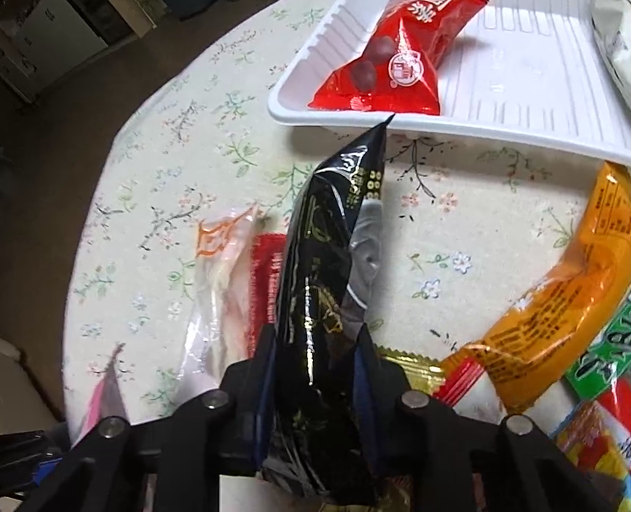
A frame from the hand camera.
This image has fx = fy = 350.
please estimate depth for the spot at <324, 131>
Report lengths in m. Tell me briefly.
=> About 0.196 metres from the camera.
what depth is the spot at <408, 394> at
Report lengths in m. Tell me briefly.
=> I'd estimate 0.081 metres.
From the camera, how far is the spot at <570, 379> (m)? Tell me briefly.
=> 0.092 metres.
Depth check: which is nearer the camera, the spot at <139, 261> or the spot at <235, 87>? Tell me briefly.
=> That would be the spot at <139, 261>.
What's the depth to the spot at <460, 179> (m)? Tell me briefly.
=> 0.153 metres, roughly.
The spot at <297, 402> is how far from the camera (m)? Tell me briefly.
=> Estimated at 0.097 metres.
